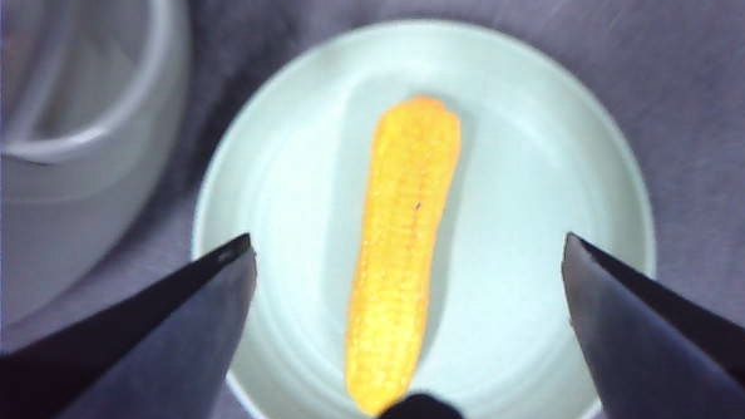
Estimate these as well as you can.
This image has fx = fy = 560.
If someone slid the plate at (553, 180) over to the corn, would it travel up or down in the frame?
Down.
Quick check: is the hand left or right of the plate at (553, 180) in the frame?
Left.
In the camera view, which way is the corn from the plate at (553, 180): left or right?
Left.
